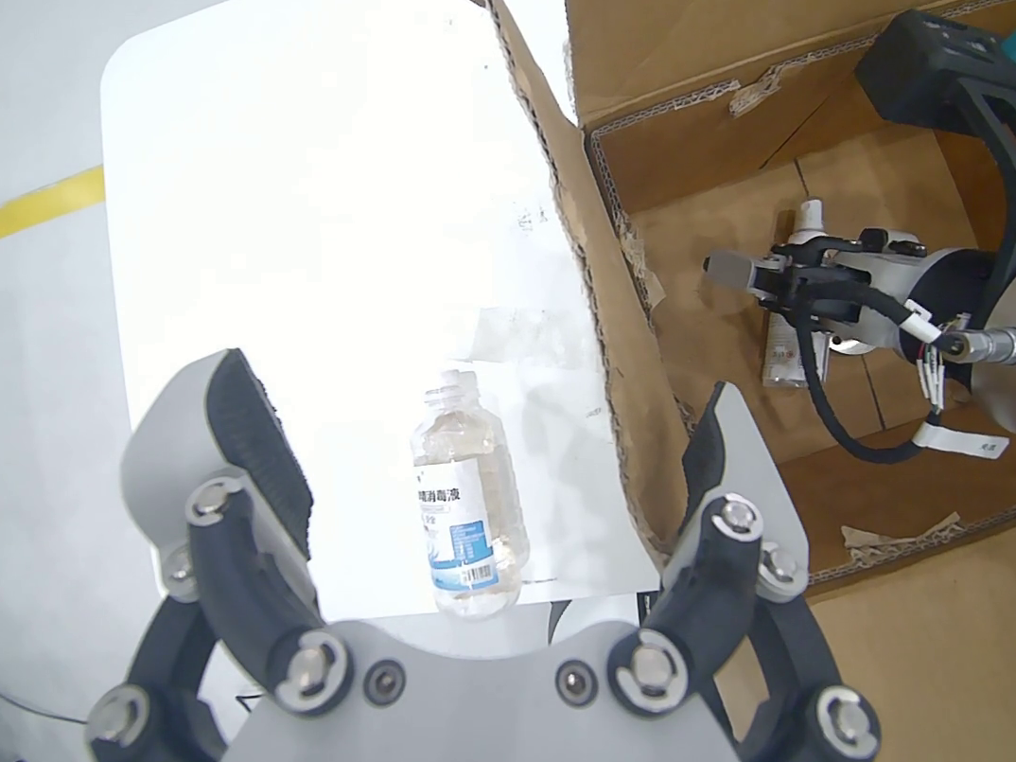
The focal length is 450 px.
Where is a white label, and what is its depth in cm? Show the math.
Pixel: (459, 552)
Endpoints: (446, 463), (467, 590)
Size in the image = √((467 − 446)² + (590 − 463)²) = 129 px
True size ≈ 9.0 cm
Distance = focal length × true size ÷ size in the image = 450 × 9.0 ÷ 129 = 31.4 cm
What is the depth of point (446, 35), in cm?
38.3
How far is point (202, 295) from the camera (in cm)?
41.5
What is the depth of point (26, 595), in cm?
113.2
